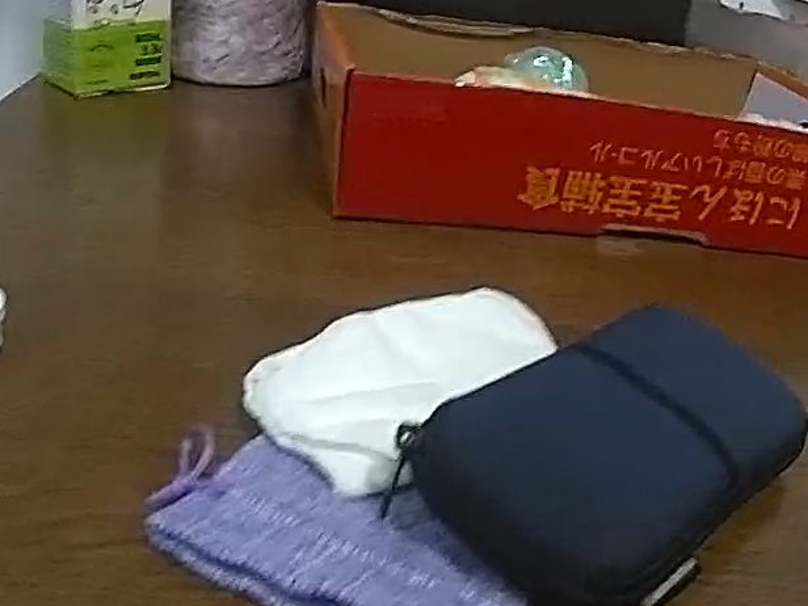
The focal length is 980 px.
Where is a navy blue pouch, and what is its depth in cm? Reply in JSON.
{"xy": [585, 472], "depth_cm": 24.4}
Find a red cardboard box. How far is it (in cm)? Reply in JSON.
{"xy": [681, 147], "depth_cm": 46.7}
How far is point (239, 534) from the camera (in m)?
0.240
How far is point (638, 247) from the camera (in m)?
0.485
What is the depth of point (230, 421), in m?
0.298
